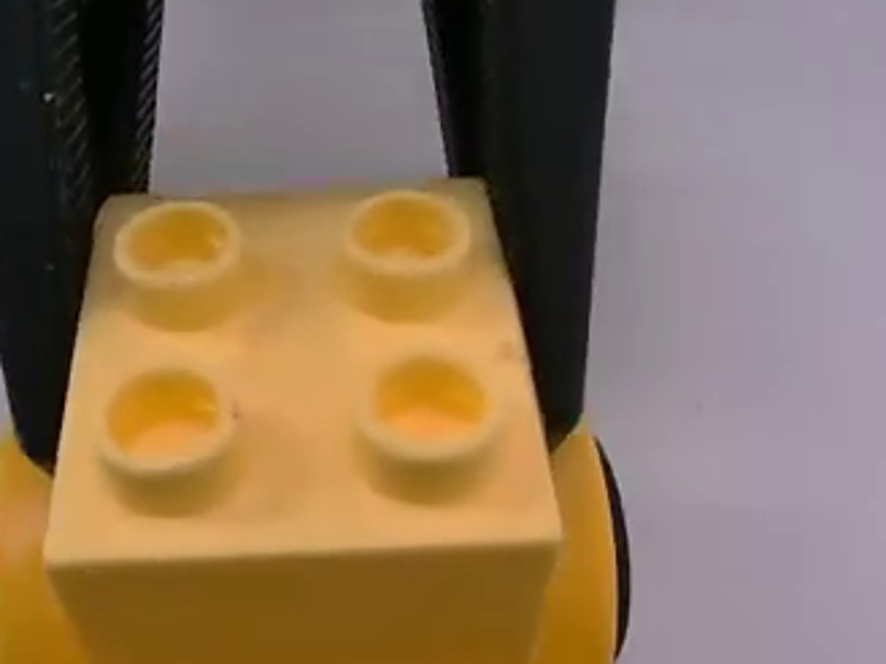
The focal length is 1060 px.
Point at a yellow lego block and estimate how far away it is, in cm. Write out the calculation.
Position in the image: (309, 503)
Edges: (60, 453), (538, 429)
Size in the image = sqrt((538 - 60)**2 + (453 - 429)**2) = 479 px
Actual size ~ 3.3 cm
Depth = focal length * actual size / size in the image = 1060 * 3.3 / 479 = 7.3 cm
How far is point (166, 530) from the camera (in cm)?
7.0
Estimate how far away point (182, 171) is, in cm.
18.3
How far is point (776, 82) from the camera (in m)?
0.20
